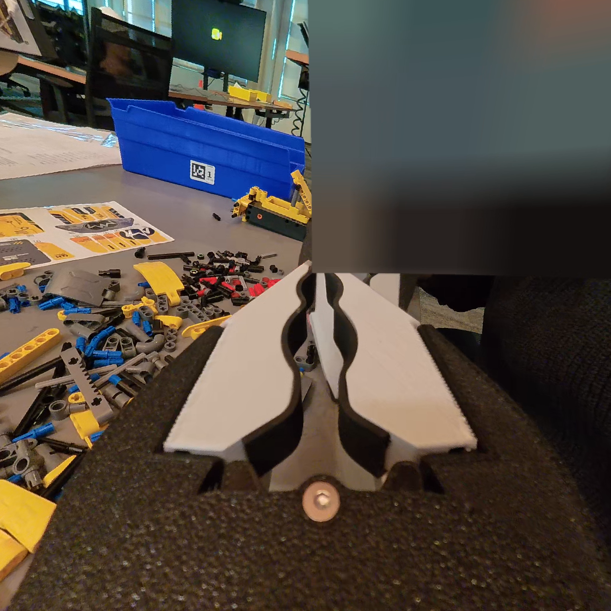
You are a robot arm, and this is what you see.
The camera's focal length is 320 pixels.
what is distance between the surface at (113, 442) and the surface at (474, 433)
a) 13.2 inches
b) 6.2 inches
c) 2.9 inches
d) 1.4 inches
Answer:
c) 2.9 inches
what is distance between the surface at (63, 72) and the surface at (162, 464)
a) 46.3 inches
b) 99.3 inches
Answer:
b) 99.3 inches
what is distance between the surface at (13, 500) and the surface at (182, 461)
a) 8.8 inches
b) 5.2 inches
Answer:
b) 5.2 inches
